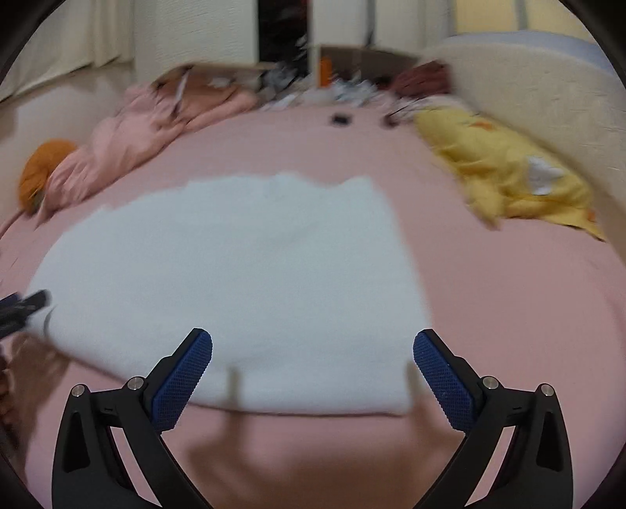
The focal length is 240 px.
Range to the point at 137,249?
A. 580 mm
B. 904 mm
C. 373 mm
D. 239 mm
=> D
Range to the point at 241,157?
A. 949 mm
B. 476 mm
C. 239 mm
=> B
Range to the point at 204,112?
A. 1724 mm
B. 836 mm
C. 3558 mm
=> B
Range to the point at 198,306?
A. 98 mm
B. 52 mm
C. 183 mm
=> C
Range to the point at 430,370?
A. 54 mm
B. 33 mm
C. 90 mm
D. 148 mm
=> C
